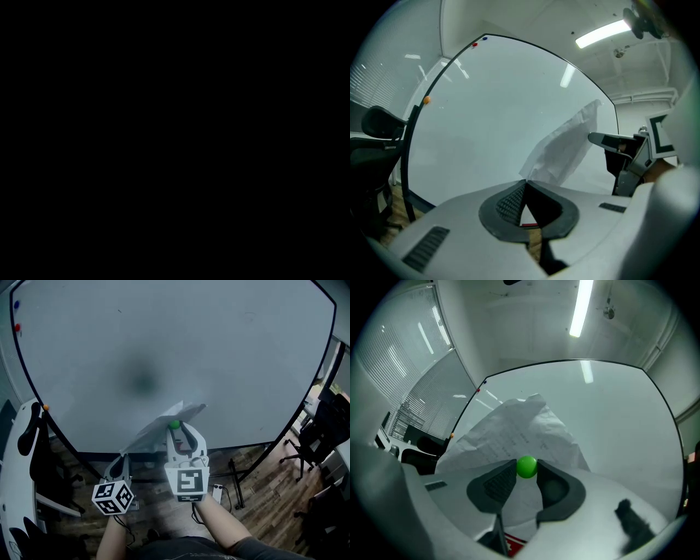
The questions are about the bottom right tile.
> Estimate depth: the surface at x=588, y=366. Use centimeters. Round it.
31 cm
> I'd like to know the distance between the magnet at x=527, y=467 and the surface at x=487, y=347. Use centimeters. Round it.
280 cm
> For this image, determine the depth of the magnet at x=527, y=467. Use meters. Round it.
0.10 m
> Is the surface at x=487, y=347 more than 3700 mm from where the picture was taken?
no
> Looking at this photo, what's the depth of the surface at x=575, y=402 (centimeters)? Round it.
24 cm
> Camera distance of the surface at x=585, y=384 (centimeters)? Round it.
27 cm
